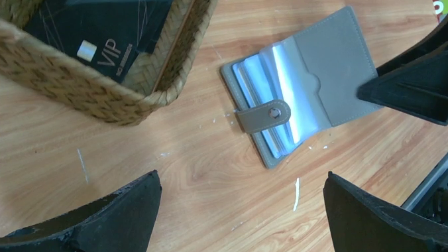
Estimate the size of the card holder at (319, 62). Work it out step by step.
Physical size ≈ 13.5 cm
Opposite edges: (239, 121), (371, 57)
Size in pixels = sqrt((371 - 239)^2 + (121 - 57)^2) = 147 px
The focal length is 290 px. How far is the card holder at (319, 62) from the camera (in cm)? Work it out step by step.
Depth = focal length * physical size / size in pixels = 290 * 13.5 / 147 = 26.6 cm
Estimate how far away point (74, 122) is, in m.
0.183
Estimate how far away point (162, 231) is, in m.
0.209
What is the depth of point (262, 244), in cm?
26.2
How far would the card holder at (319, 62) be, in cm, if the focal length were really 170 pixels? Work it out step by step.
Depth = focal length * physical size / size in pixels = 170 * 13.5 / 147 = 15.6 cm
